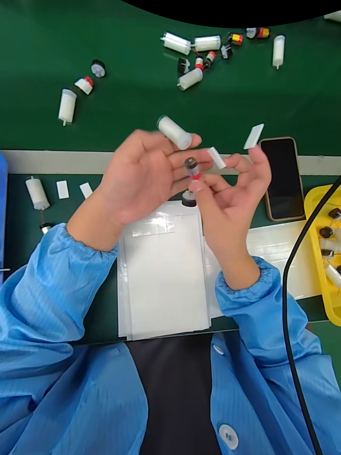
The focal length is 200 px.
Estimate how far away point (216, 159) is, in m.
0.259
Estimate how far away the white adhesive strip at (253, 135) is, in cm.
24.1
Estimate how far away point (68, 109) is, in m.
0.346
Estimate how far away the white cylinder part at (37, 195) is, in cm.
33.9
